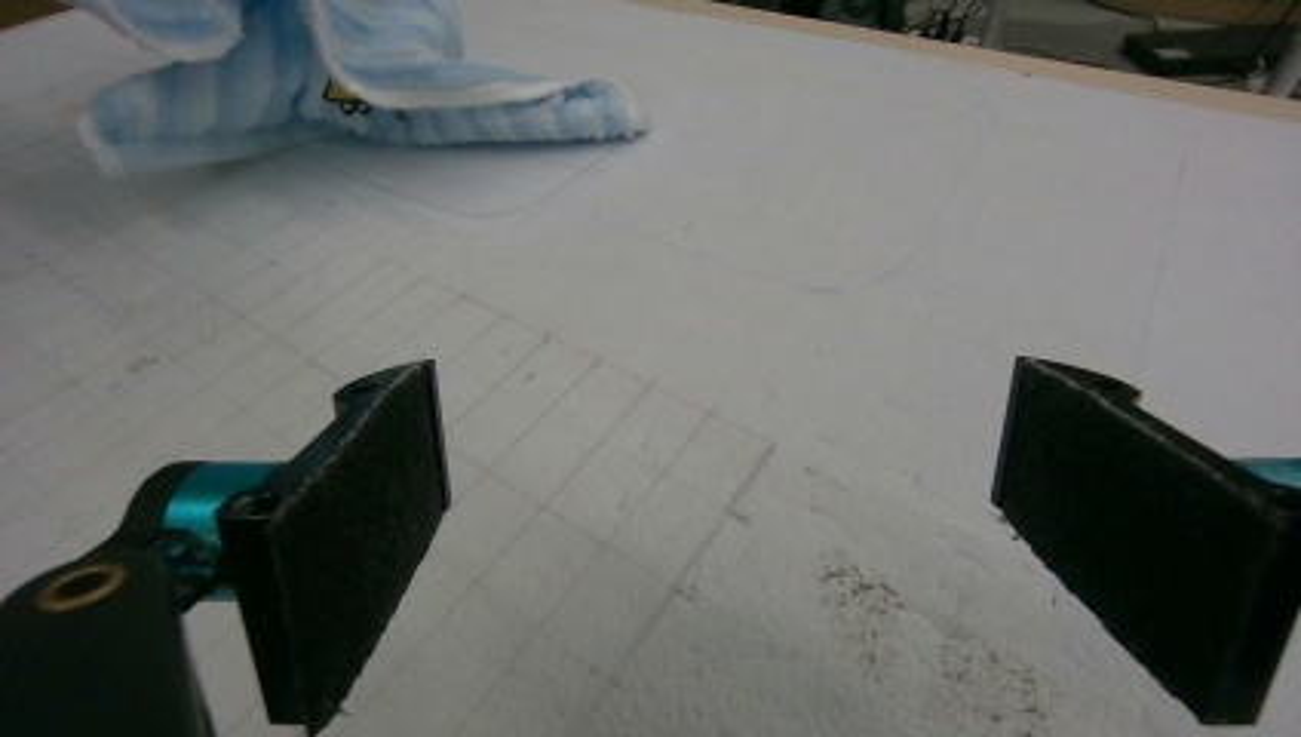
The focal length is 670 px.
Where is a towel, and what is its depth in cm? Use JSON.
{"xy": [351, 69], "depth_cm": 26.3}
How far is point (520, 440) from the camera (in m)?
0.18
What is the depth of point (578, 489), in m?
0.17
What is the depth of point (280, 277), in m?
0.24
